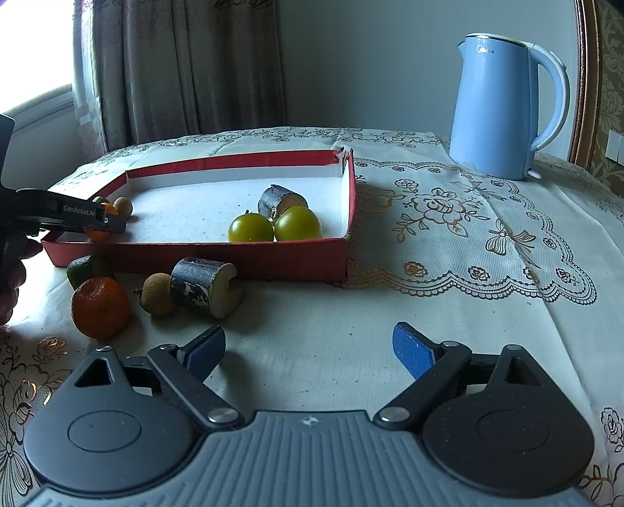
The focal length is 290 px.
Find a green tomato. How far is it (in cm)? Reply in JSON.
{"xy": [297, 222], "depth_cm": 20.4}
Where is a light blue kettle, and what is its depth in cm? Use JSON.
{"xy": [495, 139], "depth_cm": 34.4}
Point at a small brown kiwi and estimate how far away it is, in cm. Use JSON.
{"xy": [155, 296], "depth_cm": 16.4}
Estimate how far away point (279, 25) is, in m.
1.016
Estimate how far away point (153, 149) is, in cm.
57.5
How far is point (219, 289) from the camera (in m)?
0.163
